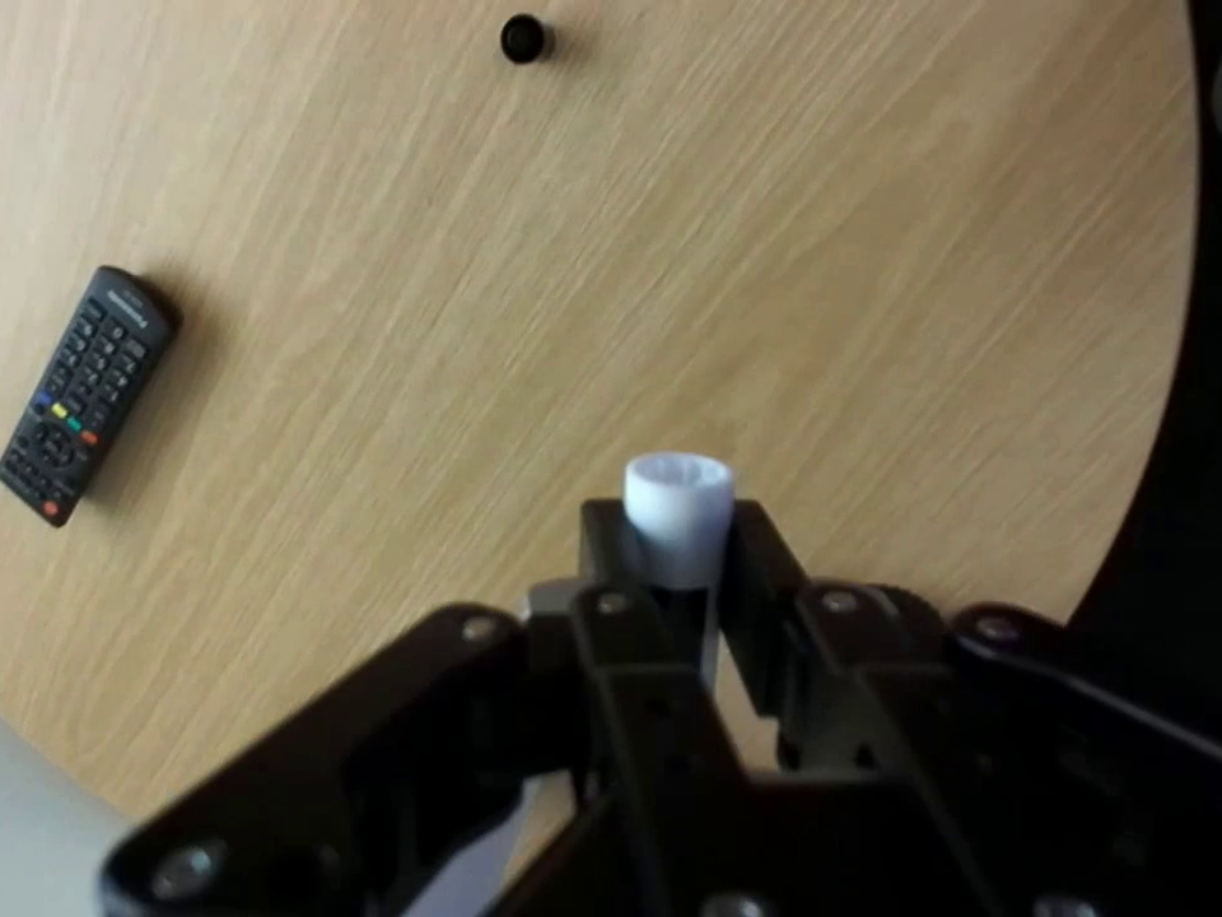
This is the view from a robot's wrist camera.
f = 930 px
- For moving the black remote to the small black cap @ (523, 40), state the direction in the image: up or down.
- up
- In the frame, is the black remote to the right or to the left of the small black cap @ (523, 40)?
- left
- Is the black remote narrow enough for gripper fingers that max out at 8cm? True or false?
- true
